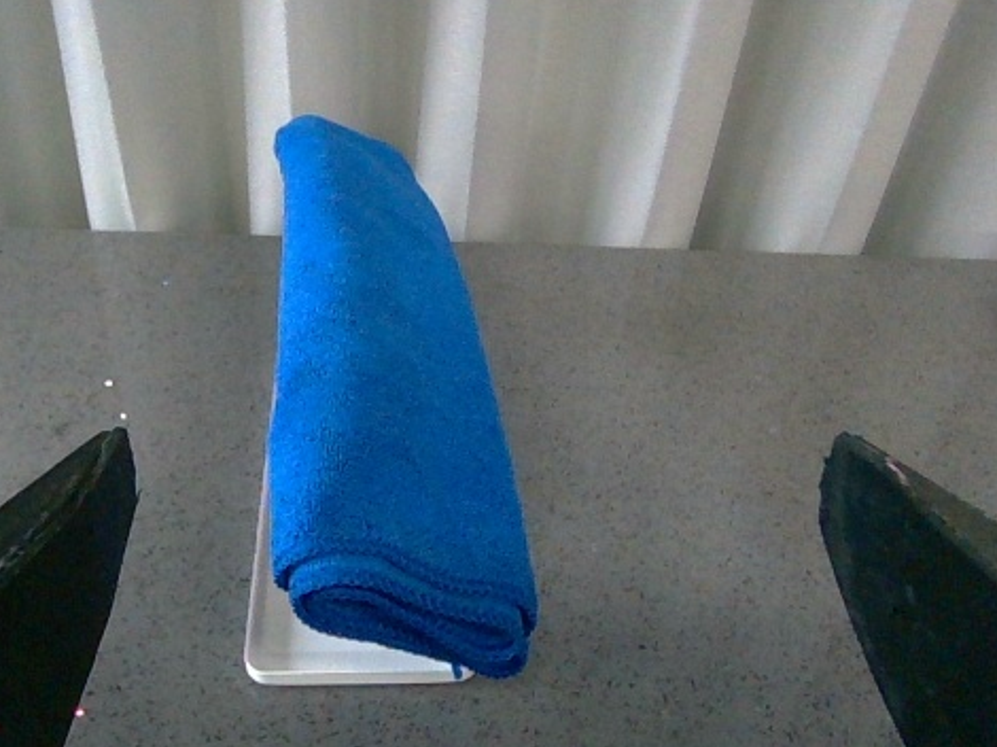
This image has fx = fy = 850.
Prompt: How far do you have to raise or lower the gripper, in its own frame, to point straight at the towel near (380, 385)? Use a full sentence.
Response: The TCP, moving up or down in the end effector's frame to center on the towel near (380, 385), needs to go 132 millimetres down.

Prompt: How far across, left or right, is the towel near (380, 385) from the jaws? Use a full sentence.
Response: The off-center distance of the towel near (380, 385) from the gripper centerline is 13 millimetres to the left.

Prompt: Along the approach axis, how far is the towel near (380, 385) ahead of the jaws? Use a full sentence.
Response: Along the tool axis, the towel near (380, 385) sits beyond the tool tip by 195 millimetres.

